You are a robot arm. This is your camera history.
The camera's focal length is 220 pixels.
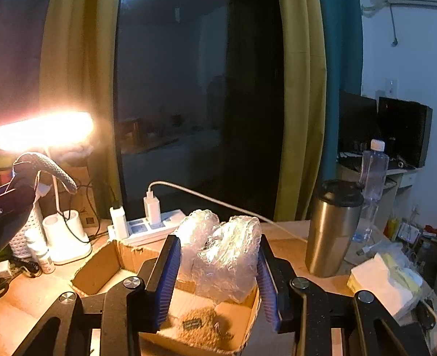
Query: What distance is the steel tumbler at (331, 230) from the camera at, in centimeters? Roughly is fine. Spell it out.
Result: thirty-two centimetres
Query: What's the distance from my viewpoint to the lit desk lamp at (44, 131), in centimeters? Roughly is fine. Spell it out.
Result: twenty-four centimetres
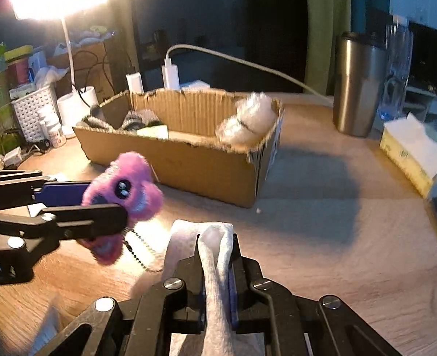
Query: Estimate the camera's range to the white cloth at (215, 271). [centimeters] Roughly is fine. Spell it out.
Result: nine centimetres
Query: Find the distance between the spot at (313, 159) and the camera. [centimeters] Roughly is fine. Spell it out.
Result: twenty-seven centimetres
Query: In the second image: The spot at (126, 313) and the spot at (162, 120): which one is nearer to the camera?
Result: the spot at (126, 313)
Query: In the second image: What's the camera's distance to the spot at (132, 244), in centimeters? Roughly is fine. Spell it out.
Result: nineteen centimetres
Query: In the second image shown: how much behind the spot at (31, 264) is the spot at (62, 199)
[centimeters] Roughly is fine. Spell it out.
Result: six centimetres
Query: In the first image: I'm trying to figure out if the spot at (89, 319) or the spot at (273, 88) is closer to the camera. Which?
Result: the spot at (89, 319)
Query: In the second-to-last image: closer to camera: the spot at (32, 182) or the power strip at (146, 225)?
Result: the spot at (32, 182)
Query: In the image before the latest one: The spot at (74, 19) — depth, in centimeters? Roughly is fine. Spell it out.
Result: forty-one centimetres
